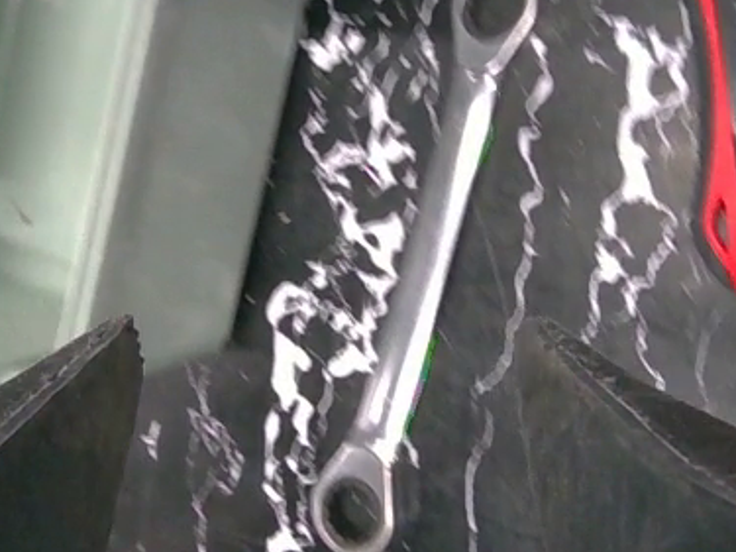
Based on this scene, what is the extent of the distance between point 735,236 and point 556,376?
0.17 m

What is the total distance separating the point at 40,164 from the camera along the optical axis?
42.8cm

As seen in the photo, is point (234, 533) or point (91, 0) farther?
point (91, 0)

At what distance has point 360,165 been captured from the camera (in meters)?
0.35

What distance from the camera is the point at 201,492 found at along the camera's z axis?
0.39 metres

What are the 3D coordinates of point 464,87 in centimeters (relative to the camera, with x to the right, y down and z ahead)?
(3.6, -7.1, 31.8)

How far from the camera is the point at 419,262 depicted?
32.9 centimetres

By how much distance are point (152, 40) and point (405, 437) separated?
0.18m

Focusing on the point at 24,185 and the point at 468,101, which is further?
the point at 24,185

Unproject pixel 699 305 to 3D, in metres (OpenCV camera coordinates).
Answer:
(0.109, 0.009, 0.286)

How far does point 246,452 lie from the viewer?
374mm

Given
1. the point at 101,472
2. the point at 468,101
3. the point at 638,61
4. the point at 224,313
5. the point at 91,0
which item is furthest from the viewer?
the point at 91,0

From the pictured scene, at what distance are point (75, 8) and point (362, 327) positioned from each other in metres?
0.22

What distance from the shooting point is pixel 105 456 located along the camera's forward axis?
0.419 feet

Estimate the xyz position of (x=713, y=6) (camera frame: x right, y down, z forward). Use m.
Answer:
(0.109, -0.085, 0.268)

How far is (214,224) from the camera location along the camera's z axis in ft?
1.08

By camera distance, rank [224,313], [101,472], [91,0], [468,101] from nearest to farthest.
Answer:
[101,472] < [468,101] < [224,313] < [91,0]

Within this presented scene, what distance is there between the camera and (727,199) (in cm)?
26.6

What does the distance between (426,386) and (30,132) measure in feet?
0.82

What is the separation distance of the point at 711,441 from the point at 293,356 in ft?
0.91

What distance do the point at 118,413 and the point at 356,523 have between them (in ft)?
0.74

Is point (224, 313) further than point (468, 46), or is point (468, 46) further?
point (224, 313)

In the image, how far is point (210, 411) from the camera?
1.256 ft
